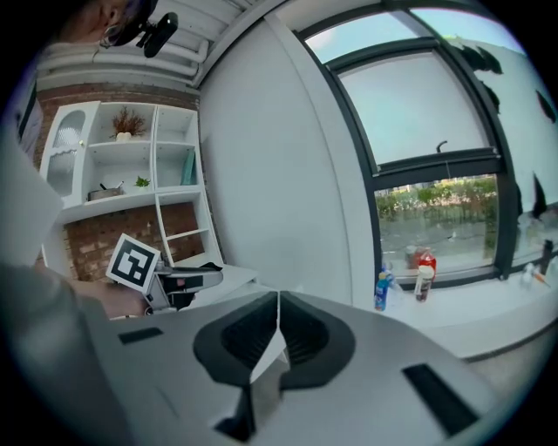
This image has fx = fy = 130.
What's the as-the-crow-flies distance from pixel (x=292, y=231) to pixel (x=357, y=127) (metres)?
Just about 0.679 m.

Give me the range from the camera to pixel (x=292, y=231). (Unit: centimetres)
65.0 cm or so.

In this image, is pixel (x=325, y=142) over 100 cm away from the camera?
no

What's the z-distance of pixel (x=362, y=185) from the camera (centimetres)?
Pixel (x=362, y=185) sits about 41.8 cm away.

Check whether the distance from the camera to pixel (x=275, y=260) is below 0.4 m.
no

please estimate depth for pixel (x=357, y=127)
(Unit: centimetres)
Close to 57.1 cm.

